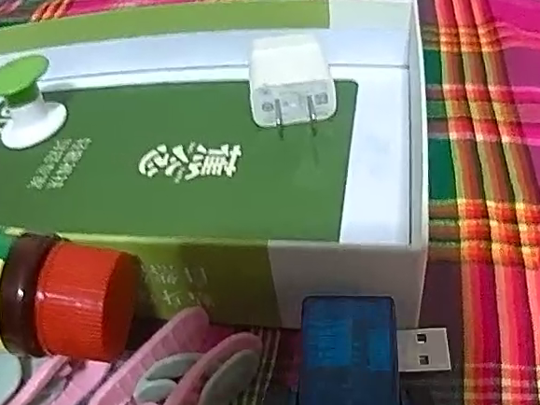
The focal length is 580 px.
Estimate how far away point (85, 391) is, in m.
0.145
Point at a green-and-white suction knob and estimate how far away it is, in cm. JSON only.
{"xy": [20, 100], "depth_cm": 21.4}
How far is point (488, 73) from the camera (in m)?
0.249
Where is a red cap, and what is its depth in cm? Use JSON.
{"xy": [89, 301], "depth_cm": 11.6}
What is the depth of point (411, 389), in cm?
11.7
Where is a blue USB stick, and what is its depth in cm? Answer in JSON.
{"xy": [349, 351], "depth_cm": 12.3}
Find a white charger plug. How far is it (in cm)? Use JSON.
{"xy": [289, 81], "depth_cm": 20.9}
